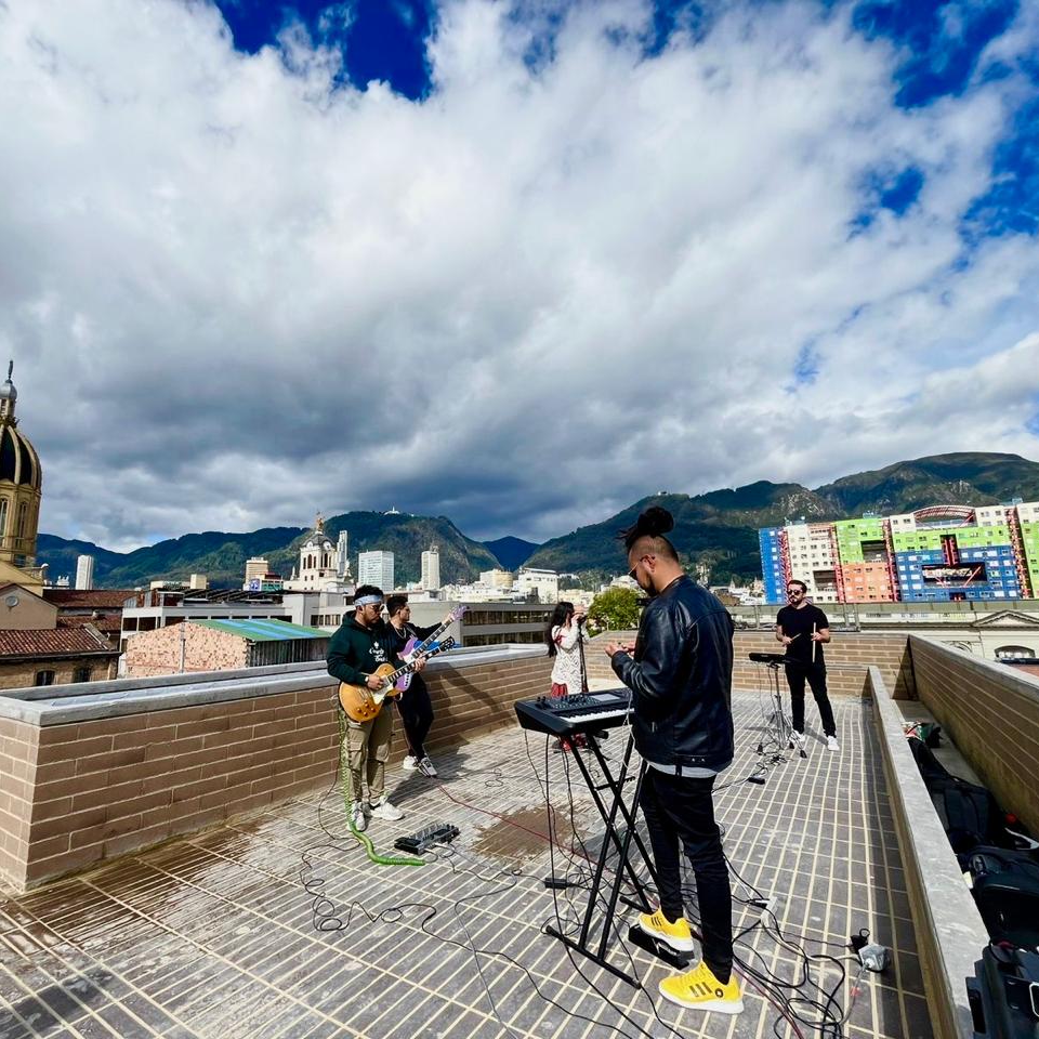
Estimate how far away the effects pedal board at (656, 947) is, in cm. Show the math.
Edges: (627, 932), (689, 964)
Physical size ≈ 34.0 cm
Size in the image = sqrt((689 - 627)^2 + (964 - 932)^2) = 70 px
Focal length ≈ 570 px
Distance = focal length * physical size / size in the image = 570 * 34.0 / 70 = 276.9 cm
